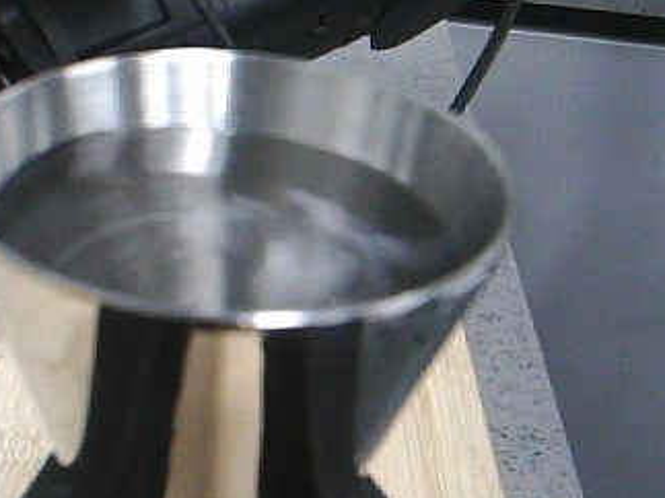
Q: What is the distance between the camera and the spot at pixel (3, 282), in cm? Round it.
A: It's 7 centimeters away.
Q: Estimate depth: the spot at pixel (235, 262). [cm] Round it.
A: 11 centimeters from the camera.
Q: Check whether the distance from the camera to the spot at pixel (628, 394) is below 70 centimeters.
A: Nope.
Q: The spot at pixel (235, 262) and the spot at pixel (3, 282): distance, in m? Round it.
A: About 0.04 meters apart.
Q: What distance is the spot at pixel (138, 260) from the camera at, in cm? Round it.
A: Its depth is about 11 centimeters.
